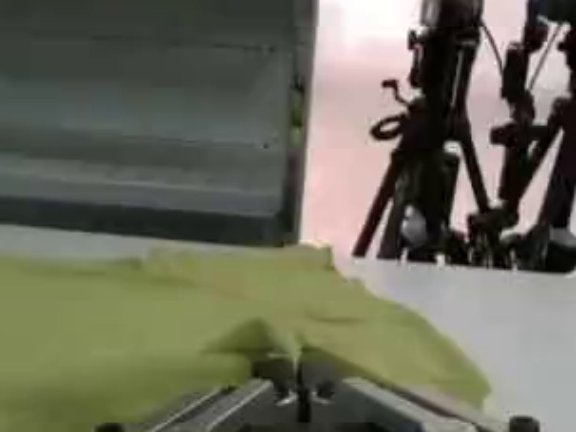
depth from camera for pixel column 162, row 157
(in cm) About 119.2 cm
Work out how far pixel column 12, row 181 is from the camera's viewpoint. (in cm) About 101.5 cm
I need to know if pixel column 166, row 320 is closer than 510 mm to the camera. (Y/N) Y
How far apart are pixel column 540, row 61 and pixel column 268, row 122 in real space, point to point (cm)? About 53.7 cm
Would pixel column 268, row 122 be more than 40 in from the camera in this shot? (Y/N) Y
